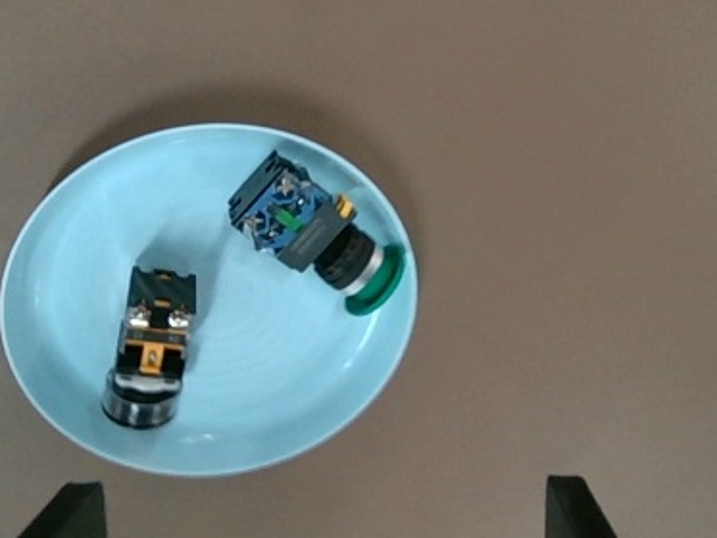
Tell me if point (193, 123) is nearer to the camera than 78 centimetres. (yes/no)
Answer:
yes
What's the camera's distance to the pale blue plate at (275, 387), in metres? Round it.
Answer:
Close to 0.39 metres.
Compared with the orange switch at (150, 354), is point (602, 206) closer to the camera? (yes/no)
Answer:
no
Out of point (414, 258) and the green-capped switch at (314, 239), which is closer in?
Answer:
The green-capped switch at (314, 239) is in front.
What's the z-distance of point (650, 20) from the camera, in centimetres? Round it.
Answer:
Roughly 34 centimetres from the viewpoint.
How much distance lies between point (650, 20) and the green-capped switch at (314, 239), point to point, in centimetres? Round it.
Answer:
About 19 centimetres, straight-line.
